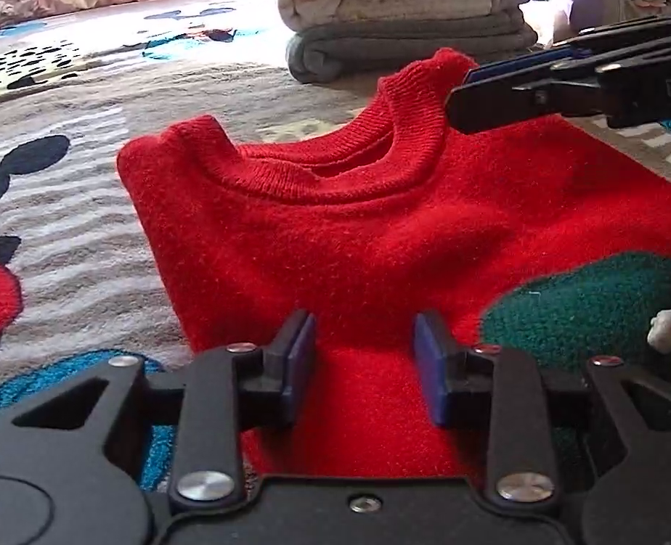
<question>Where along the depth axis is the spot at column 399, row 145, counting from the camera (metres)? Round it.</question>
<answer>Approx. 0.24 m.</answer>
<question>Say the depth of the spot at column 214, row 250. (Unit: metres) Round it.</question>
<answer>Approx. 0.17 m.</answer>
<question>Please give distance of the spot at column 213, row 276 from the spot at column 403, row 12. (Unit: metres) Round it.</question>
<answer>Approx. 0.36 m.</answer>
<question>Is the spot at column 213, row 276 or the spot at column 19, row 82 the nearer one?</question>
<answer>The spot at column 213, row 276.</answer>
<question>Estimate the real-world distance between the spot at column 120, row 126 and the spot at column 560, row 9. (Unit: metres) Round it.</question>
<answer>Approx. 0.43 m.</answer>
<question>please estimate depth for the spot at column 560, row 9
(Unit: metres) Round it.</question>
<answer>Approx. 0.46 m.</answer>
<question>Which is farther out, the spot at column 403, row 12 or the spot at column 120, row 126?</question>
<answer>The spot at column 403, row 12.</answer>
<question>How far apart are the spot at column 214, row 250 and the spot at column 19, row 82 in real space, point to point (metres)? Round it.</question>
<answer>Approx. 0.48 m.</answer>
